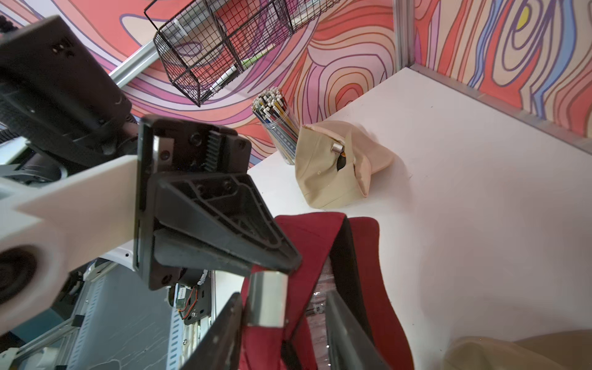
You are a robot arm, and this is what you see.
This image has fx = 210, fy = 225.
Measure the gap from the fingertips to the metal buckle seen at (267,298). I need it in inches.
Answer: 0.5in.
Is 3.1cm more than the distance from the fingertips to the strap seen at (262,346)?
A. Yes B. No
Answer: A.
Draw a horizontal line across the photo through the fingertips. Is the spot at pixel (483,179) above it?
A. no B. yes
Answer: B.
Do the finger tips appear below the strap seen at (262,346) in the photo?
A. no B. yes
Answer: A.
